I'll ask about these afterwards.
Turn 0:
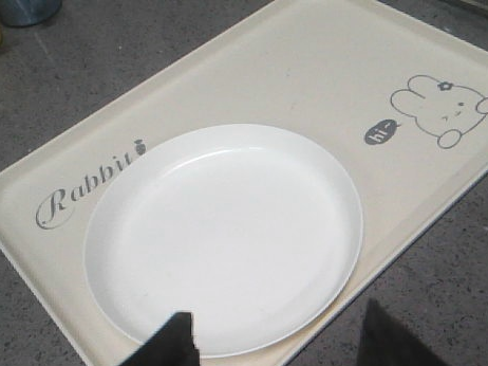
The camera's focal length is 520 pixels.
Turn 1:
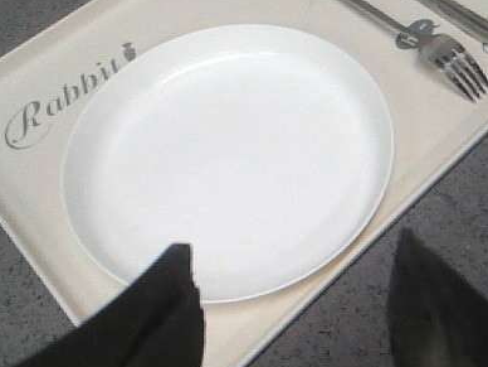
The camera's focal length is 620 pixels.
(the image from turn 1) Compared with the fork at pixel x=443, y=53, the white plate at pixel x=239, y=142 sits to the left in the photo.
